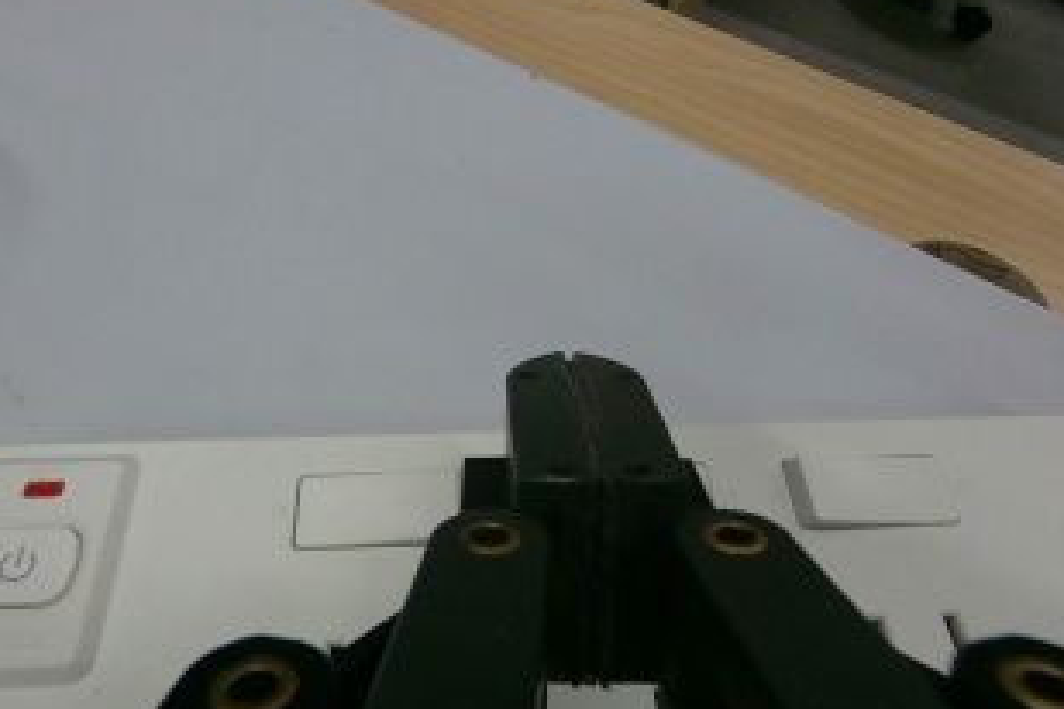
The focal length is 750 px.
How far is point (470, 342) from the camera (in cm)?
18.2
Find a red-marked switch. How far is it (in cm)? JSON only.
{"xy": [43, 490], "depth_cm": 12.9}
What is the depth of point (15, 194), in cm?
20.6
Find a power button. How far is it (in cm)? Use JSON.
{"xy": [15, 573], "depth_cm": 12.0}
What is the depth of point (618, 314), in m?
0.189
